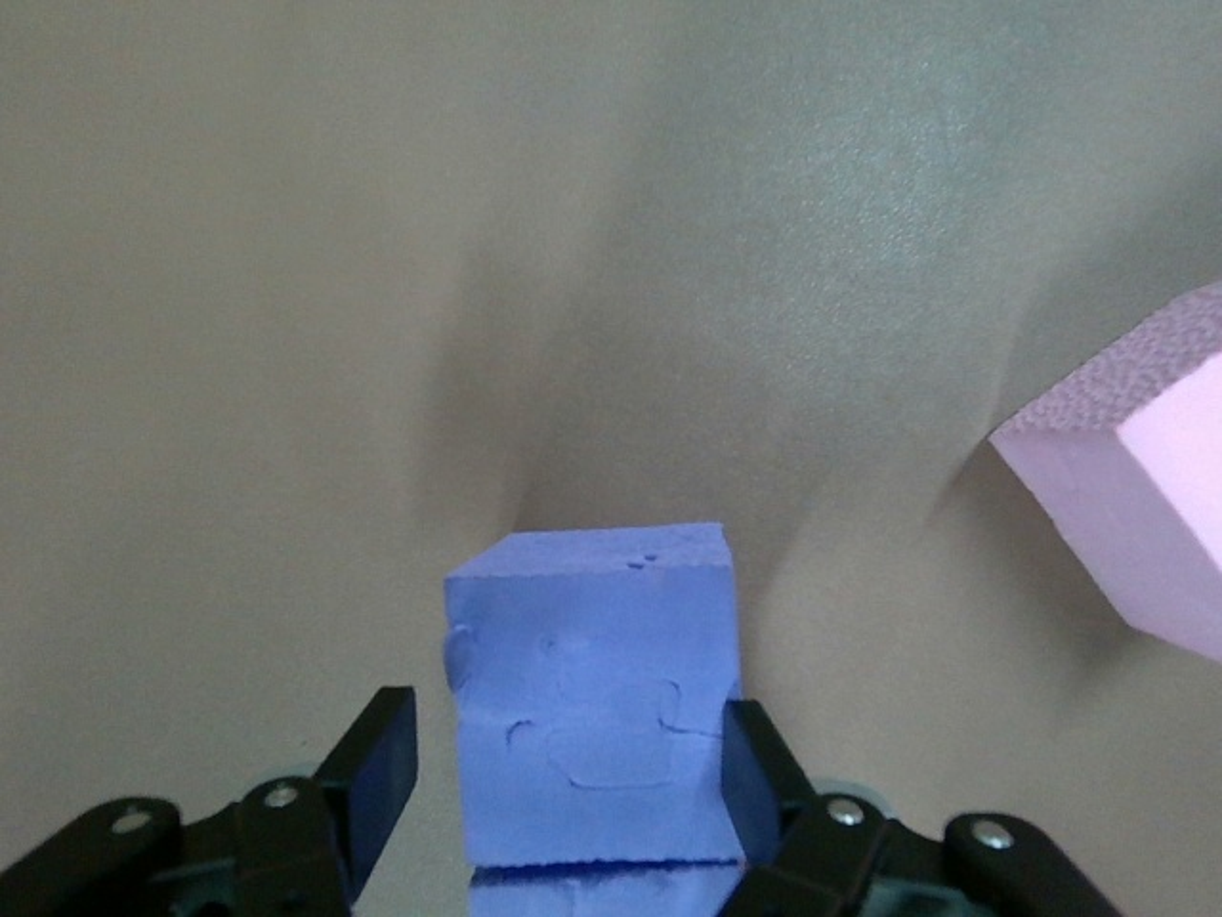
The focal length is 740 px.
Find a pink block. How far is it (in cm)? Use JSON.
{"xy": [1117, 447], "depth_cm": 14.0}
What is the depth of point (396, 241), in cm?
21.0
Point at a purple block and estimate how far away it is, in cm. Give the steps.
Position in the image: (592, 644)
Edges: (457, 702), (737, 690)
Apparent span = sqrt((737 - 457)^2 + (702 - 690)^2) = 280 px
Real span: about 5.7 cm
Distance = focal length * real span / apparent span = 740 * 5.7 / 280 = 15.1 cm
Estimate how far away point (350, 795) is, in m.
0.118
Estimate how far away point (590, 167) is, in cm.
20.4
